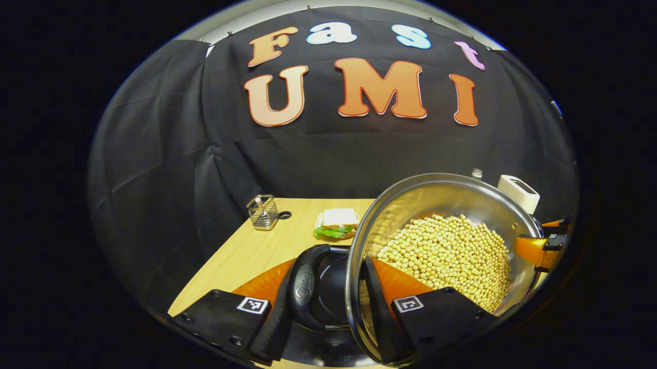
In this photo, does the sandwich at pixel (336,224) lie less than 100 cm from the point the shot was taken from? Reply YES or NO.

YES

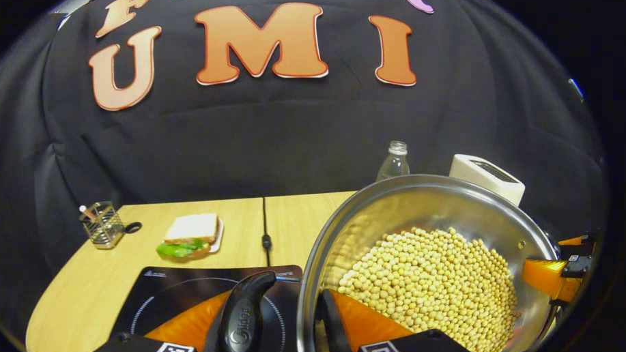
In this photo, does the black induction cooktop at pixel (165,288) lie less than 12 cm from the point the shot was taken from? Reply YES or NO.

NO

